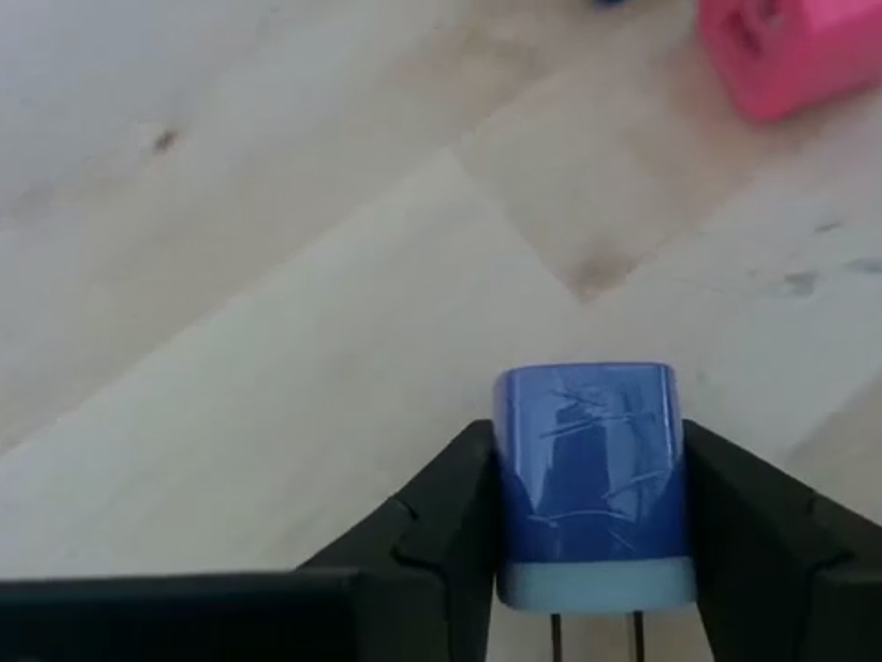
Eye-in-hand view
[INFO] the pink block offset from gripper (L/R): 4.0 cm to the right
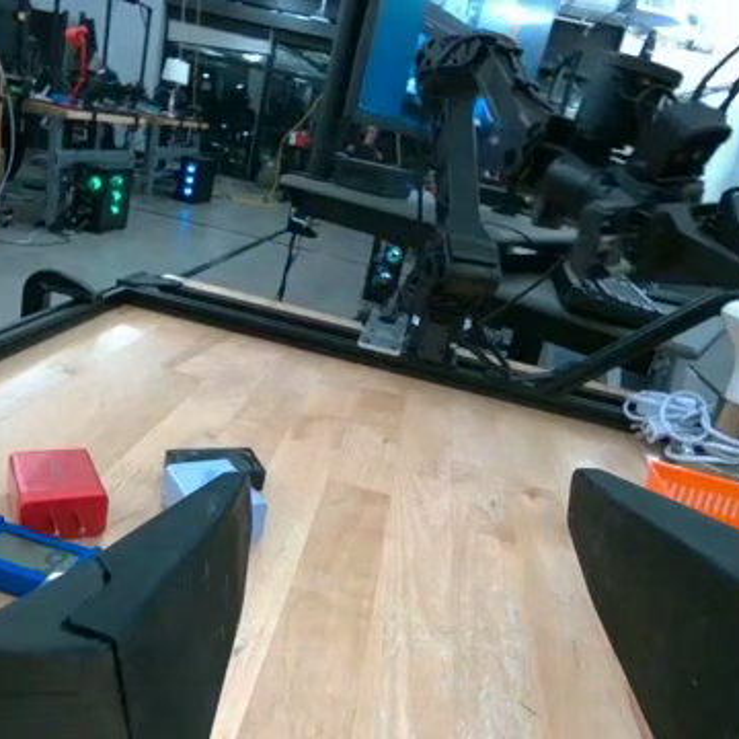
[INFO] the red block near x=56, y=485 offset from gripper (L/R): 17.3 cm to the left
